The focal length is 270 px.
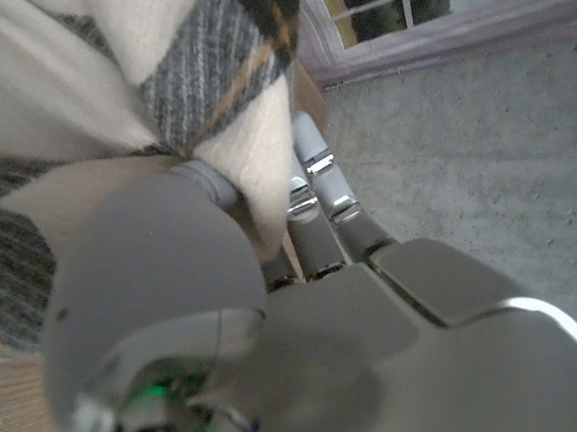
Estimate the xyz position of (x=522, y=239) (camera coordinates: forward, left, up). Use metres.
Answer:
(0.605, -0.454, -0.043)

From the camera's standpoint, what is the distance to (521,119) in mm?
632

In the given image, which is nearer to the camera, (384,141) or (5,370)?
(5,370)

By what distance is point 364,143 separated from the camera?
76.4cm

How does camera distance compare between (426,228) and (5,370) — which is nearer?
(5,370)

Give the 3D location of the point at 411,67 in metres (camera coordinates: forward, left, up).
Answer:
(0.735, -0.298, 0.340)

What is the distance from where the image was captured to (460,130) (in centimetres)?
67.3

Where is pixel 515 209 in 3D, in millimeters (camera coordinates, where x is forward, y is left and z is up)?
(616, -449, 10)

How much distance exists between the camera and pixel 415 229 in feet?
2.250

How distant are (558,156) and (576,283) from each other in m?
0.221

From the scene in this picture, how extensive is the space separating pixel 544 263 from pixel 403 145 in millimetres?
344

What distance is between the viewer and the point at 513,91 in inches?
25.32

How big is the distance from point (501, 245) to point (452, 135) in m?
0.239

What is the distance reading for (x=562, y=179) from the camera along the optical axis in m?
0.596

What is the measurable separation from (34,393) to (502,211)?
2.650 ft

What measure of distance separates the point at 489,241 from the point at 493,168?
14.3cm

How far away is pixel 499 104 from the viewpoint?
2.130ft

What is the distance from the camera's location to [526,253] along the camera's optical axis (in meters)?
0.599

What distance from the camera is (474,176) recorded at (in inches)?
25.57

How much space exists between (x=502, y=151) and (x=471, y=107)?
112mm
